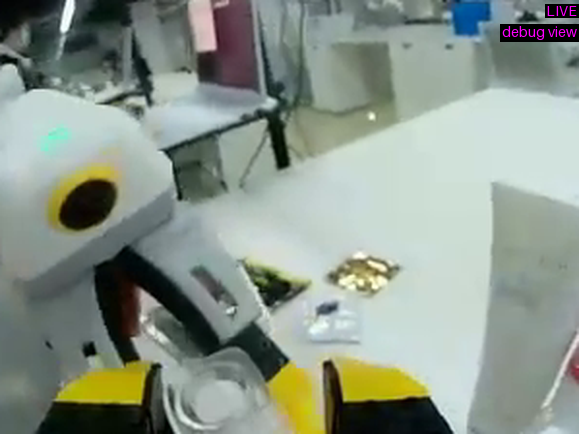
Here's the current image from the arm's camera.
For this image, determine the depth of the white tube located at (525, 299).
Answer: 16.1 cm.
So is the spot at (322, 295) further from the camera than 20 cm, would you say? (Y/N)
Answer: Y.
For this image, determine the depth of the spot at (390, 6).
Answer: 402.0 cm.
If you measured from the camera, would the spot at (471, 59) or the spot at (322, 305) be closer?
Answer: The spot at (322, 305).
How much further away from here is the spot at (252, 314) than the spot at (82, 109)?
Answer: 4.3 cm.
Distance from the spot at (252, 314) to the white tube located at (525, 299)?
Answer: 12.1 cm.
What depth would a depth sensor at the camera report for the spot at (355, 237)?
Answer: 51.4 cm.
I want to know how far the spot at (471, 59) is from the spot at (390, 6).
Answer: 222.4 cm.
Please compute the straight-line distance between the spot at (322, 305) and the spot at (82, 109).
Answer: 32.8 cm.
